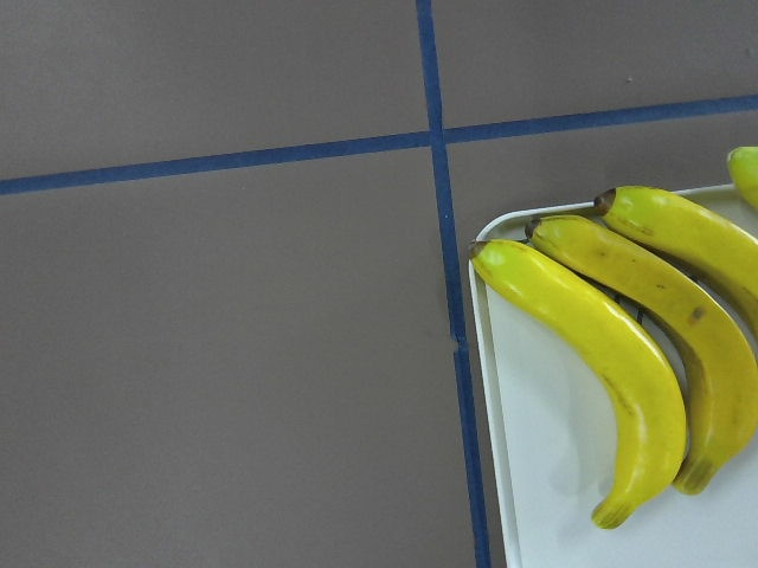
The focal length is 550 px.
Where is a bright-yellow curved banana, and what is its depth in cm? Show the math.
Position in the image: (630, 363)
Edges: (543, 254), (656, 495)
Span in pixels = sqrt((656 - 543)**2 + (495 - 254)**2) = 266 px
Actual span ~ 16.3 cm
Depth = focal length * actual span / span in pixels = 550 * 16.3 / 266 = 33.7 cm
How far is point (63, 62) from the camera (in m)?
0.365
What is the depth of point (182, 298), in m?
0.365
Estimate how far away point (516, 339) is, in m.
0.360
